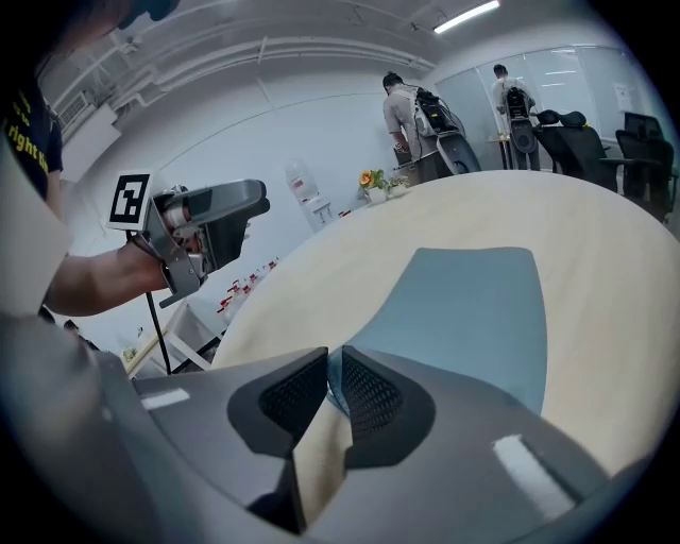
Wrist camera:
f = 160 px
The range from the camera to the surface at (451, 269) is 160 mm.
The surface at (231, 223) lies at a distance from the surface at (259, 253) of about 1802 mm.
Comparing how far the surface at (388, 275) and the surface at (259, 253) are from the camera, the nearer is the surface at (388, 275).
